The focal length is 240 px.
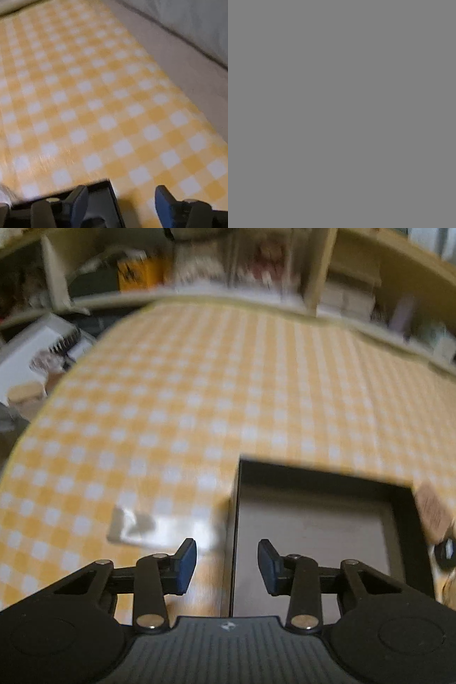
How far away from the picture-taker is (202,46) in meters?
0.372

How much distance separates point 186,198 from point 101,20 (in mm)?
377

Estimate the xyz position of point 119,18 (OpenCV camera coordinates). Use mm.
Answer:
(10, -196, 473)

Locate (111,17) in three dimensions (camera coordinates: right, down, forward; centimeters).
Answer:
(-0.6, -20.0, 47.4)

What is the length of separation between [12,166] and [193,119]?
232mm

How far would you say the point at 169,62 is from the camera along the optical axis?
0.380 metres

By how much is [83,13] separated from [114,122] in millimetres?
298

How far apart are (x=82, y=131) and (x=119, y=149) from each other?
5.3 centimetres

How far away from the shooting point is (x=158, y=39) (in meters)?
0.421

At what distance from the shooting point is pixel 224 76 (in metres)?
0.354

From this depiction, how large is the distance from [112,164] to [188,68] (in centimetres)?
20.3

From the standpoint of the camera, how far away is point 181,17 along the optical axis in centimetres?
38.5

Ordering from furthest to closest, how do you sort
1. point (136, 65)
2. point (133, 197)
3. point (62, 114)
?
1. point (136, 65)
2. point (62, 114)
3. point (133, 197)

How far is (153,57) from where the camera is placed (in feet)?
1.277

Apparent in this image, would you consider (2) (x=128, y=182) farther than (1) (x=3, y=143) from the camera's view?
No

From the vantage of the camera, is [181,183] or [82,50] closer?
[181,183]

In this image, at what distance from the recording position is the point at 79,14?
1.592ft

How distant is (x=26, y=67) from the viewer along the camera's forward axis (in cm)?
39.1

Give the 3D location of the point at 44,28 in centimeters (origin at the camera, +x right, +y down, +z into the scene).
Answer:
(-14.4, -17.9, 46.8)

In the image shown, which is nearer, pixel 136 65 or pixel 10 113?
pixel 10 113

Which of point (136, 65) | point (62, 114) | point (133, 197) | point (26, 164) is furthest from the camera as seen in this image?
point (136, 65)

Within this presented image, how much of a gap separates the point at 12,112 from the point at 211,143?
27.1 centimetres

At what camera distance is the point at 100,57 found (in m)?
0.391
